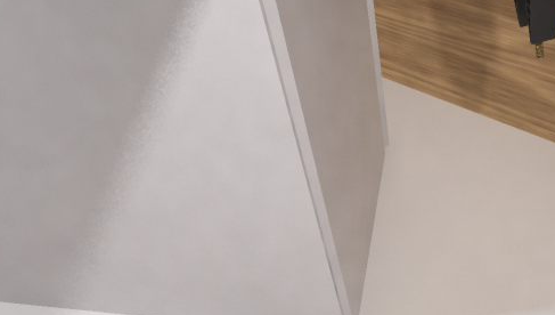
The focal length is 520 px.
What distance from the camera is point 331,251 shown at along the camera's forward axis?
1.075ft

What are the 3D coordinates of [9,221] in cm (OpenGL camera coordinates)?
(-18.5, -4.4, -39.4)

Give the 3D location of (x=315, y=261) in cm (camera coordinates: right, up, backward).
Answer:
(2.5, -6.6, -33.4)

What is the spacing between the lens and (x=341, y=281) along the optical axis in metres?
0.348

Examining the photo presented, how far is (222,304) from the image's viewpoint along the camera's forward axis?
40.3 cm

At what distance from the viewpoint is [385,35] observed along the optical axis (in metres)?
0.871

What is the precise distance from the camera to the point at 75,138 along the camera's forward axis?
1.010ft

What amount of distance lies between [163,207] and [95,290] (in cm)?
14.7

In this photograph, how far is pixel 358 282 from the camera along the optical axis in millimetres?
397

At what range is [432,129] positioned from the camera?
0.531 metres

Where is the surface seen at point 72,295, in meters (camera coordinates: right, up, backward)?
(-0.163, -0.110, -0.454)

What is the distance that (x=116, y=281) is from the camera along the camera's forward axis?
418 mm

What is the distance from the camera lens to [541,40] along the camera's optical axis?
0.331m
